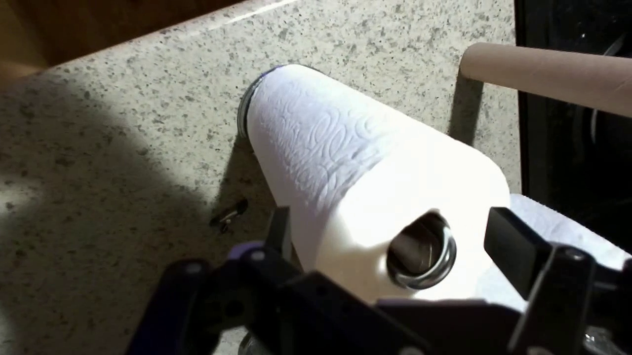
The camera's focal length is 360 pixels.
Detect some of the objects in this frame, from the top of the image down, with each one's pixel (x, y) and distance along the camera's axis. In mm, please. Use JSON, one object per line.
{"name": "brown cardboard tube", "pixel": [601, 83], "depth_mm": 322}
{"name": "black stove", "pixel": [576, 162], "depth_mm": 581}
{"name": "small black metal clip", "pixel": [223, 219], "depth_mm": 474}

